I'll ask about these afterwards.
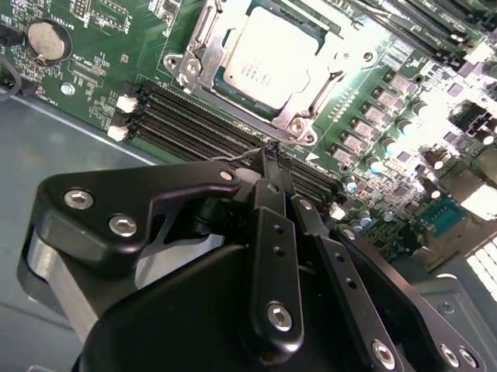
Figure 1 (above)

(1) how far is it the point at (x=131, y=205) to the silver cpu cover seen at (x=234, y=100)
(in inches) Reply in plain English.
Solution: The distance of the point at (x=131, y=205) from the silver cpu cover seen at (x=234, y=100) is about 4.8 inches.
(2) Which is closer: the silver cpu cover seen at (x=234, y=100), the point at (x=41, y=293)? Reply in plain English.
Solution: In this photo, of the silver cpu cover seen at (x=234, y=100) and the point at (x=41, y=293), the one closer to the camera is the point at (x=41, y=293).
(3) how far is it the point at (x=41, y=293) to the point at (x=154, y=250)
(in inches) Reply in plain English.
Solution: The Euclidean distance from the point at (x=41, y=293) to the point at (x=154, y=250) measures 1.2 inches.
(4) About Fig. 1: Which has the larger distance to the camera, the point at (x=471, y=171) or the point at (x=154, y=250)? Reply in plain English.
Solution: Of the two, the point at (x=471, y=171) and the point at (x=154, y=250), the farther is the point at (x=471, y=171).
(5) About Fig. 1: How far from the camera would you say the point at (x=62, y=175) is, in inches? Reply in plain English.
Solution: The point at (x=62, y=175) is at a depth of 3.0 inches.
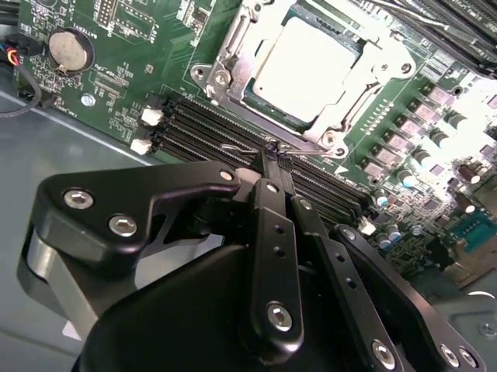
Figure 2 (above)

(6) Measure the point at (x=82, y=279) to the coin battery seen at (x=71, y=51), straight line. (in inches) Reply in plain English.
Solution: The vector from the point at (x=82, y=279) to the coin battery seen at (x=71, y=51) has a length of 5.7 inches.
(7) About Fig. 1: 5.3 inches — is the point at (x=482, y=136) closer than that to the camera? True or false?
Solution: false
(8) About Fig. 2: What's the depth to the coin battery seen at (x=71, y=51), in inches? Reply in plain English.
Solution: The z-distance from the camera to the coin battery seen at (x=71, y=51) is 6.3 inches.
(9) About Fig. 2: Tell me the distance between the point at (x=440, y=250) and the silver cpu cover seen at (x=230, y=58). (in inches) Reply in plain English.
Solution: The Euclidean distance from the point at (x=440, y=250) to the silver cpu cover seen at (x=230, y=58) measures 7.3 inches.
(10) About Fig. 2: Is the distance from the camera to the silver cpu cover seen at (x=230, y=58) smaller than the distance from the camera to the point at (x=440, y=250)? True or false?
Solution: true
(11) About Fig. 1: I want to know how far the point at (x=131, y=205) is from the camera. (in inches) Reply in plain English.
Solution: The distance from the camera to the point at (x=131, y=205) is 3.1 inches.
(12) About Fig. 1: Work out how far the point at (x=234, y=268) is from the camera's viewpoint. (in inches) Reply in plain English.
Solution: The camera sees the point at (x=234, y=268) at a depth of 3.2 inches.
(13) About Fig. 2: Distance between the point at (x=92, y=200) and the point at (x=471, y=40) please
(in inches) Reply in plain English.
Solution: The Euclidean distance from the point at (x=92, y=200) to the point at (x=471, y=40) measures 7.1 inches.
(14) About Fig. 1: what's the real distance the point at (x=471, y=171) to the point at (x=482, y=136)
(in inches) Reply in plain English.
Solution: The estimated distance from the point at (x=482, y=136) to the point at (x=471, y=171) is 0.9 inches.
